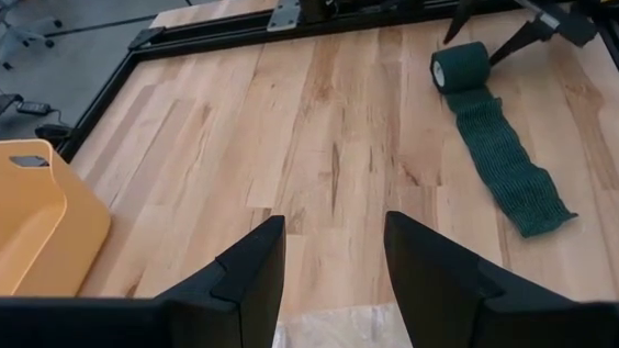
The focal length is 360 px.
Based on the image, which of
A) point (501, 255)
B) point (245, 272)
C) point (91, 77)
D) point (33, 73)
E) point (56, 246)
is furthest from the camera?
point (33, 73)

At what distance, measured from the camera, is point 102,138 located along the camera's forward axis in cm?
55.1

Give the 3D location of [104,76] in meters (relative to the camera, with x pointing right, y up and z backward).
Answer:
(-1.382, 0.659, -2.357)

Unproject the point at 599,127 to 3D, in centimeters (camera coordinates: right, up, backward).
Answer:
(28.7, 4.6, -35.1)

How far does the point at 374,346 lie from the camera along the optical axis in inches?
11.26

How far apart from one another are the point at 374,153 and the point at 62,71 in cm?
298.9

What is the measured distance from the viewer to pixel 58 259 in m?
0.351

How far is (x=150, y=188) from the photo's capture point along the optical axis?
0.458 metres

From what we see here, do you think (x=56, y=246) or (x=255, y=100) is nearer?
(x=56, y=246)

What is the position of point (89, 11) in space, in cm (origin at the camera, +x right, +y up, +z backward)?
(-197.3, 145.6, -311.5)

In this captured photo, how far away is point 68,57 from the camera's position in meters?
2.691

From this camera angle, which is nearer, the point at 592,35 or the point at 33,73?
the point at 592,35

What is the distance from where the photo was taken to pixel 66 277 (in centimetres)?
36.2

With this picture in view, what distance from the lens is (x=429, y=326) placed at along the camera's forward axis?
0.258ft

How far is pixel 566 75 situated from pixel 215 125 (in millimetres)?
437

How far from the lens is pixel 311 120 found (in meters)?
0.459

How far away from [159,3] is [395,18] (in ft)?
9.457

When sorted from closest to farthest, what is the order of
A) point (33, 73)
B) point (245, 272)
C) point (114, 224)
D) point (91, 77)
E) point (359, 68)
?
point (245, 272), point (114, 224), point (359, 68), point (91, 77), point (33, 73)

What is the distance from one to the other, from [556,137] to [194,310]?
16.27 inches

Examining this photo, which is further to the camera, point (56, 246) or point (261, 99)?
point (261, 99)

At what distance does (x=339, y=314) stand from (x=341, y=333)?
1.5 centimetres

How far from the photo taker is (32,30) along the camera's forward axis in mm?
3003

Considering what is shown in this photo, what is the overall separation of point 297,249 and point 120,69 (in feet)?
1.693
